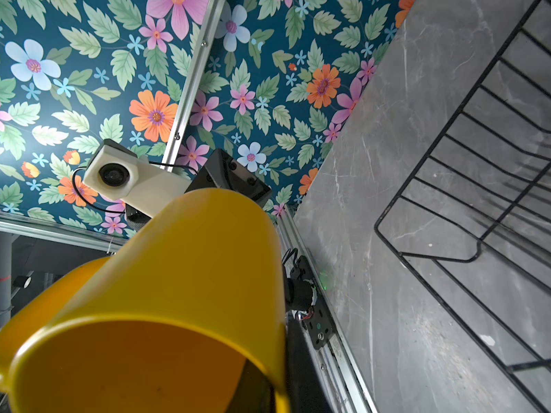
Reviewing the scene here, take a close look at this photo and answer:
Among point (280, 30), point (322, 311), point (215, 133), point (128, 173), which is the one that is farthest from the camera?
point (215, 133)

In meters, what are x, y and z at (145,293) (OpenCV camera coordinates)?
(-0.036, 0.022, 0.065)

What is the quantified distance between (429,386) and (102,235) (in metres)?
0.837

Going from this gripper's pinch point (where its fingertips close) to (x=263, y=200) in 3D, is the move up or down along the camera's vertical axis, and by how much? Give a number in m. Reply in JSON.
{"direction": "up", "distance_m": 0.053}

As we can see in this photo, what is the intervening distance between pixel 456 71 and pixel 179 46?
55.4cm

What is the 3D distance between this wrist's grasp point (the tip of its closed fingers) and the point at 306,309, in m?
0.464

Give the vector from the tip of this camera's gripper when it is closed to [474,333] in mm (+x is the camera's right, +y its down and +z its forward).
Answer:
(162, 49, 94)

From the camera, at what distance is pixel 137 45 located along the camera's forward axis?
503 millimetres

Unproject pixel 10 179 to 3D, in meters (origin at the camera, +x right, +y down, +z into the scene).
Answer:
(-0.666, -0.064, 0.584)

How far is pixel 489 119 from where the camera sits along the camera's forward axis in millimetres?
318

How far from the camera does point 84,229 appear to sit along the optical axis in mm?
689

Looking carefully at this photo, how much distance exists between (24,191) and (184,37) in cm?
55.7

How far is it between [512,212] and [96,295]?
1.291 feet

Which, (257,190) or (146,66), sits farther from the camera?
(146,66)

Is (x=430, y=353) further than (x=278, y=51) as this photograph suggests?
No

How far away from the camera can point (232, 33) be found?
52.5 centimetres

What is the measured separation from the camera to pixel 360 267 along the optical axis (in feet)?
1.489

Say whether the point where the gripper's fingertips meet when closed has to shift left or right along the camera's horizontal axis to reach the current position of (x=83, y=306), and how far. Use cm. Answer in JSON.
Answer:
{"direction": "left", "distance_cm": 5.1}

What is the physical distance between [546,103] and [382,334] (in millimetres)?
361

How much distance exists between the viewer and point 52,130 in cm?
55.0

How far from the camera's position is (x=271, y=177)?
0.738 metres

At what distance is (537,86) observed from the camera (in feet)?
0.904

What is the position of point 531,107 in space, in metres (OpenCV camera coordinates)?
(0.317, -0.115, 0.280)

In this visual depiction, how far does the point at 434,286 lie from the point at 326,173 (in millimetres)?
365

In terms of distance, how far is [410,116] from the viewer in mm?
436

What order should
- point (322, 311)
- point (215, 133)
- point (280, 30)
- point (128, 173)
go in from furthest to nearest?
point (215, 133) > point (280, 30) > point (322, 311) > point (128, 173)
